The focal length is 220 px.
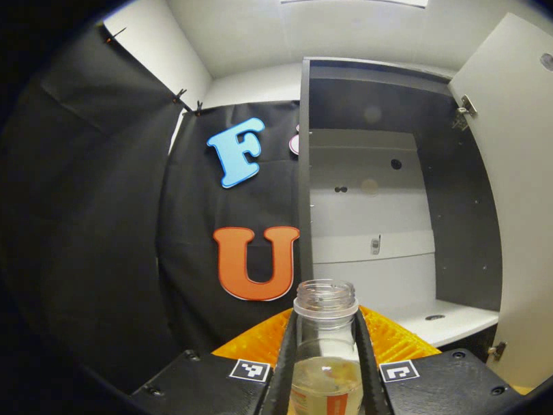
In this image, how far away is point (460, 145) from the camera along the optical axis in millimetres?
330

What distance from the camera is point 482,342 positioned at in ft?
0.65

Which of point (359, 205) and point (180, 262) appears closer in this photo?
point (359, 205)

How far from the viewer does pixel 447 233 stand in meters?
0.41

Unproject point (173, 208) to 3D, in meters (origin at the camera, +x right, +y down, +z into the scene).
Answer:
(-0.421, 0.003, 0.816)

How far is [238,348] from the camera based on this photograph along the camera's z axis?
8.5 centimetres

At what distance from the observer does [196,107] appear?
3.356 feet

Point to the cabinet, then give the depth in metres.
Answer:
(376, 188), 0.535 metres

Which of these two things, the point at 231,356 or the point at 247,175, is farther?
the point at 247,175

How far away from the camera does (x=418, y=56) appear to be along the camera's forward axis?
3.688 feet

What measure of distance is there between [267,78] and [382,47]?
3.277 ft

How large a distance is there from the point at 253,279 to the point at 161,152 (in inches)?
26.62

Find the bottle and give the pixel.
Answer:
(326, 355)

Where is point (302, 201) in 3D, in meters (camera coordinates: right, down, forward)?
(0.033, -0.010, 0.282)

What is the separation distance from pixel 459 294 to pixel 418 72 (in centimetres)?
61.4

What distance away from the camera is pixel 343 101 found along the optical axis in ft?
1.45

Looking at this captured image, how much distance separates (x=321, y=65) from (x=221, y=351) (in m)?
0.53

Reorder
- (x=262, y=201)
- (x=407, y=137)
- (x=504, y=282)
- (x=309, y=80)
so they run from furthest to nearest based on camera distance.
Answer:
(x=262, y=201), (x=407, y=137), (x=309, y=80), (x=504, y=282)

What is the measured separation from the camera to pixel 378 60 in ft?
4.31
